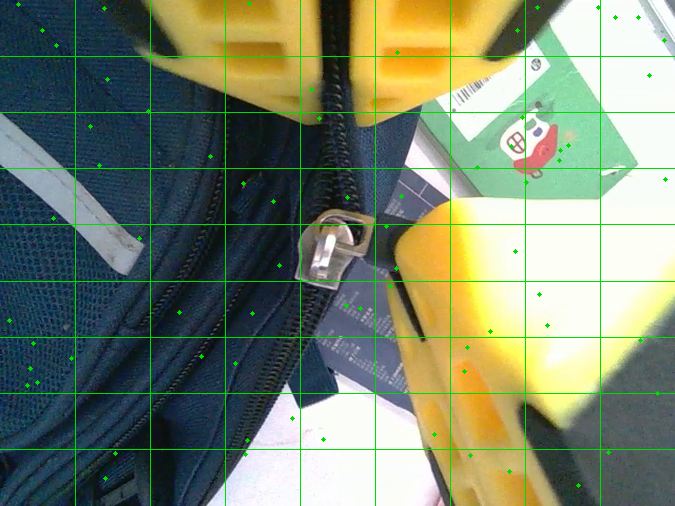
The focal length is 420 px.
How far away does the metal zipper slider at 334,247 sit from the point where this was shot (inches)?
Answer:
Around 3.1 inches.
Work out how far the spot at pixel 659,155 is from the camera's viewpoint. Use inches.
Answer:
Around 11.0 inches.
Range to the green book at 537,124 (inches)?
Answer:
Around 9.7 inches.
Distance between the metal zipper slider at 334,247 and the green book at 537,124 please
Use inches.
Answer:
Around 8.7 inches.
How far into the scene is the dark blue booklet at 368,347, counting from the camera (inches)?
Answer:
Around 10.6 inches.
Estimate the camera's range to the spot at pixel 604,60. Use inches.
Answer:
Around 10.1 inches.
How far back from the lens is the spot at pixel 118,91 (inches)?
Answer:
Around 3.9 inches.
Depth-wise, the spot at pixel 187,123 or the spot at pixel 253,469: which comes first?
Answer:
The spot at pixel 187,123.
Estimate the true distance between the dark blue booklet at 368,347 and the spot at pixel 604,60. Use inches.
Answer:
Around 9.2 inches.
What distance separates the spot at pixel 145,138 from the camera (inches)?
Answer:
Around 3.8 inches.
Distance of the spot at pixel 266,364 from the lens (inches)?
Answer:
Around 3.7 inches.
